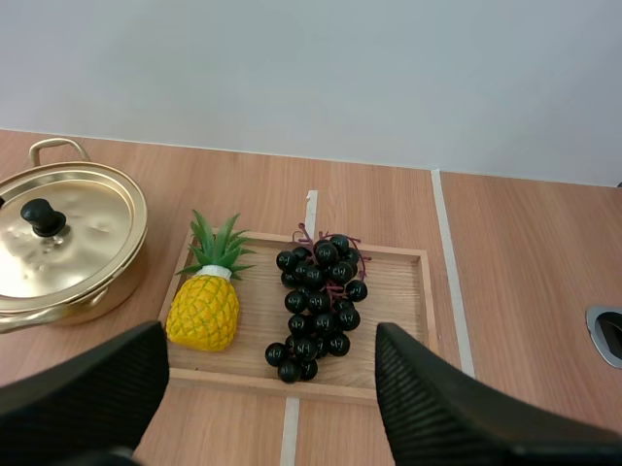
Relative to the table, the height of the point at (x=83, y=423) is 11 inches.
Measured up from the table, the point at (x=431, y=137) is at 2 inches.
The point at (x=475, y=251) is 0 inches above the table.
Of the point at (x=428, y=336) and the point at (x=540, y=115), the point at (x=540, y=115) is higher.
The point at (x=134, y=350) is 10 inches above the table.
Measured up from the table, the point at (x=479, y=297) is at 0 inches.
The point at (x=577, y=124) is 4 inches above the table.
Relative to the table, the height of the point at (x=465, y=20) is 8 inches.
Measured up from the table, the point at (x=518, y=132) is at 3 inches.
